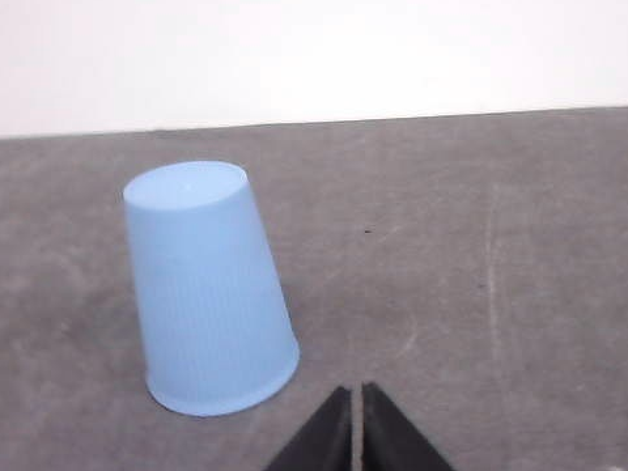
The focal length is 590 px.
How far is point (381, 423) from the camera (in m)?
0.105
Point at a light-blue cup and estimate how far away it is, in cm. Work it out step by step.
Position in the image: (220, 344)
Edges: (196, 162), (228, 411)
Size in pixels = √((228 − 196)² + (411 − 162)²) = 251 px
Physical size ≈ 12.5 cm
Distance = focal length × physical size / size in pixels = 590 × 12.5 / 251 = 29.4 cm
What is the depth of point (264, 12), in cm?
65.1
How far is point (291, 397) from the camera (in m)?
0.305
